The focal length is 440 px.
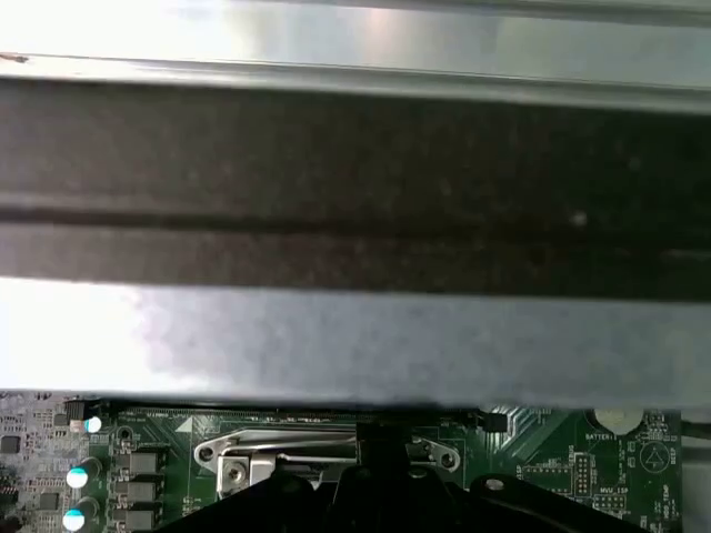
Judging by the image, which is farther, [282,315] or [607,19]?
[607,19]

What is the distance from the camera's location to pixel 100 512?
166 mm

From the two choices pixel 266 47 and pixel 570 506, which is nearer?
pixel 570 506

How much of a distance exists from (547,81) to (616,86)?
0.108ft

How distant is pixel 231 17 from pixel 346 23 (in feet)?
0.175

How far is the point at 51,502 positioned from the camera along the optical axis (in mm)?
165

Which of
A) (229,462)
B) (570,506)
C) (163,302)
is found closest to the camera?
(163,302)

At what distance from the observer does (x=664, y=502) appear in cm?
17.5

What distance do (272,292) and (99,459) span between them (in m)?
0.151

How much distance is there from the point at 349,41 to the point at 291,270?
17.5 cm

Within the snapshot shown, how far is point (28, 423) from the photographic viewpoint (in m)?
0.167

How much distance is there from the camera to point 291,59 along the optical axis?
20.3 cm

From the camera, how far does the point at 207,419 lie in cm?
17.0

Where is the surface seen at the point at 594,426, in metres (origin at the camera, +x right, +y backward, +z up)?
(0.096, -0.175, -0.062)

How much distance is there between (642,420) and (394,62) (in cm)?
18.7

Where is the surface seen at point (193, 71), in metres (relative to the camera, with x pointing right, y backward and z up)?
(-0.075, -0.202, 0.093)

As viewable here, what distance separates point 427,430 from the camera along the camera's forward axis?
0.172 metres

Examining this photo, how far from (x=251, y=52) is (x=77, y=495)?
20.0 cm

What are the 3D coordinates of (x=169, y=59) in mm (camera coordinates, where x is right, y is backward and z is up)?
(-86, -201, 99)

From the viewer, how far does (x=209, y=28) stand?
0.202m

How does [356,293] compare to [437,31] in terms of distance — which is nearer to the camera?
[356,293]

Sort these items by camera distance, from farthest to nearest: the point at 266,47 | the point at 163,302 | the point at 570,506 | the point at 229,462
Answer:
the point at 266,47 → the point at 229,462 → the point at 570,506 → the point at 163,302

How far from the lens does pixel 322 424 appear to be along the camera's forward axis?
0.559 ft
